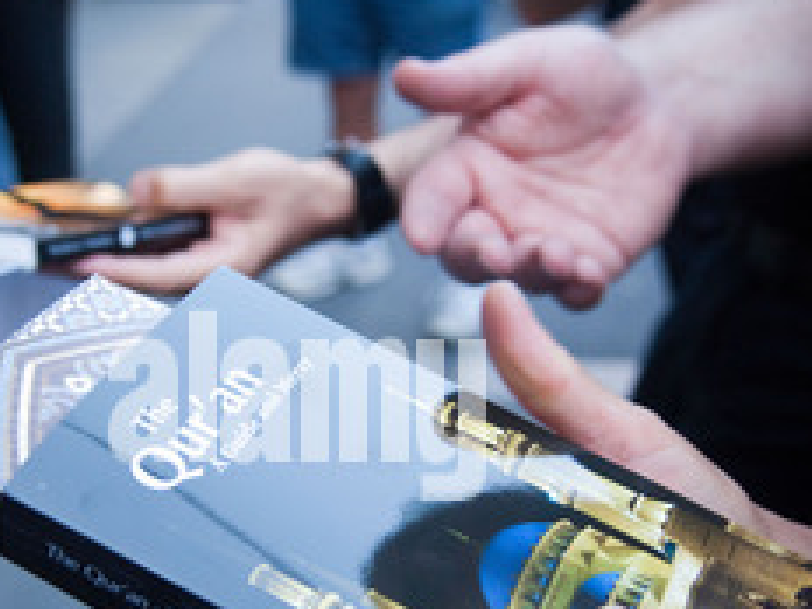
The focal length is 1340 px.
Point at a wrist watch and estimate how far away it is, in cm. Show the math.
Location: (365, 187)
Edge pixels: (348, 141), (379, 229)
Span in pixels = √((379 − 348)² + (229 − 141)²) = 93 px
Physical span ≈ 4.6 cm
Depth = focal length × physical span / span in pixels = 1340 × 4.6 / 93 = 66.3 cm
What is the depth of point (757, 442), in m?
0.72
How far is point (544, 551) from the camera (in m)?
0.36
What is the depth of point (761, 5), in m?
0.63
